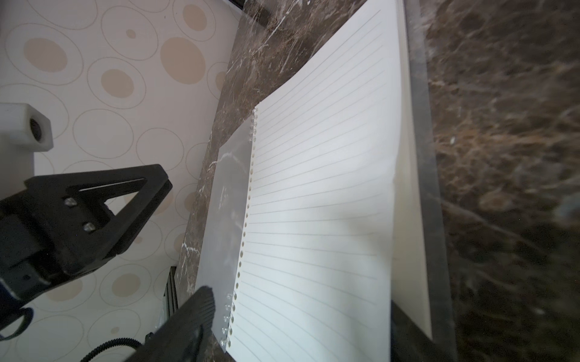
Operator: Would moving the gripper 0.007 meters in its pointing direction leave it still before the notebook seen at (311, 311)?
Robot: Yep
Operator: Is the notebook seen at (311, 311) right of the gripper or left of it? Tell me briefly.
Robot: Right!
Operator: Up or down, going by the wrist camera, to point the end effector at the notebook seen at (311, 311)? Tell me briefly.
Robot: Move the hand down.
